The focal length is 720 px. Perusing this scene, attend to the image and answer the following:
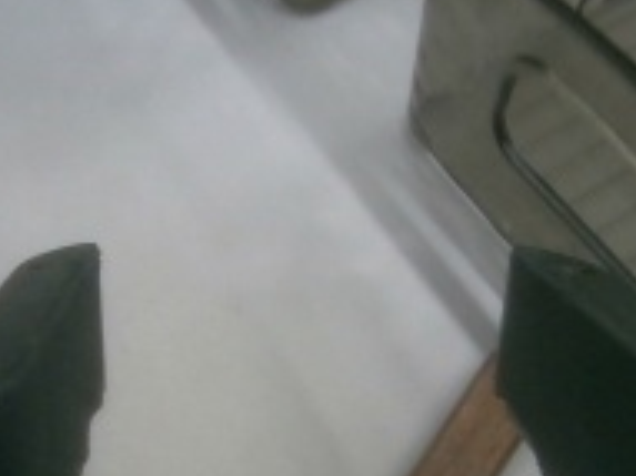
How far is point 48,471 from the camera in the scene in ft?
0.242

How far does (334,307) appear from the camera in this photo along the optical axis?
0.189 metres

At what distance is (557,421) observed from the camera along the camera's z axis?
9.0 centimetres

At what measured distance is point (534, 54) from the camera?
0.145m

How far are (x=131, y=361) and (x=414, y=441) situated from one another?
73 millimetres

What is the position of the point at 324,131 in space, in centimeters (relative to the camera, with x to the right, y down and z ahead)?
(0.1, -3.1, 21.5)

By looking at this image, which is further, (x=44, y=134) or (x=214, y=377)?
(x=44, y=134)

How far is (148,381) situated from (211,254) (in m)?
0.038

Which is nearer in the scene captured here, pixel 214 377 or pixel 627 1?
pixel 214 377

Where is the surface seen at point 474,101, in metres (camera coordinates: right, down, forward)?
(0.036, -0.032, 0.173)

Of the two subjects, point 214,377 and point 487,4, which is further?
point 214,377

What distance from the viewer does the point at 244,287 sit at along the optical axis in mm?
191

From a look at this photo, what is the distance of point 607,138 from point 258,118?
0.347 ft

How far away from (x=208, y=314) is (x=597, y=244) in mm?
94

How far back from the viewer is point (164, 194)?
0.671 ft

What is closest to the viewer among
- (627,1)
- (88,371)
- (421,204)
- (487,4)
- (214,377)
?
(88,371)

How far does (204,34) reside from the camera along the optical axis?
0.763 feet

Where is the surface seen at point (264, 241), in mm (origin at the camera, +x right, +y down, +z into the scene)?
(-15, 1, 198)

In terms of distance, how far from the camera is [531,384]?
0.096 m

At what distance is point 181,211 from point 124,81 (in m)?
0.052

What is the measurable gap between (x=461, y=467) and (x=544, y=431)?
7.2 centimetres

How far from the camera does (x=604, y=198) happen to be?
15.4 cm

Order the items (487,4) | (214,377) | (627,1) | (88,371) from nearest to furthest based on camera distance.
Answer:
(88,371), (487,4), (214,377), (627,1)
